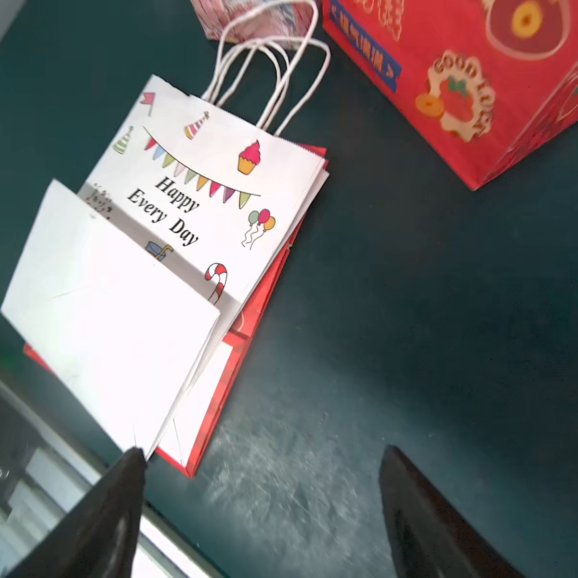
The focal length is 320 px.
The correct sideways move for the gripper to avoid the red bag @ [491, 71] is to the left.
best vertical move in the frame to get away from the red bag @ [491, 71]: down
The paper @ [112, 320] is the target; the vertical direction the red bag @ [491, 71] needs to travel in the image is down.
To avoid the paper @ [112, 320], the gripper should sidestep right.
